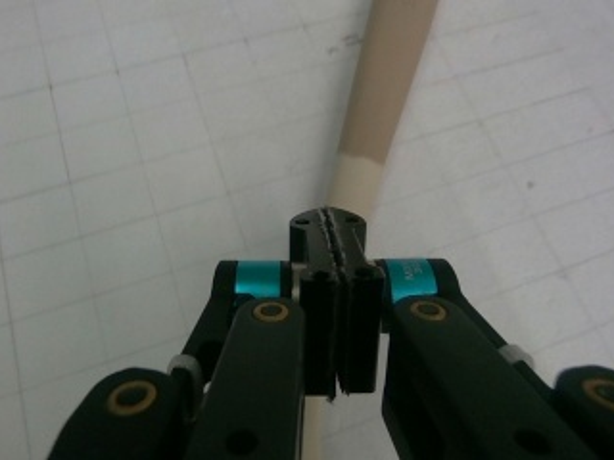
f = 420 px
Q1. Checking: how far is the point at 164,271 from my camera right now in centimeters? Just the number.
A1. 12.5

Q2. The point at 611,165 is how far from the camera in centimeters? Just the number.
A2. 15.4

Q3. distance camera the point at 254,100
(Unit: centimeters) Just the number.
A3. 14.7

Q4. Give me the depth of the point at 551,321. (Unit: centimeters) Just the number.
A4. 13.3

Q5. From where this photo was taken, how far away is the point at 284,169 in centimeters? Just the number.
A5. 13.9

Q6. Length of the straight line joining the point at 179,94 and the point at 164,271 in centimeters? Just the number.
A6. 6.4

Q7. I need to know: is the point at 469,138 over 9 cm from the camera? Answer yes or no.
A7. Yes.

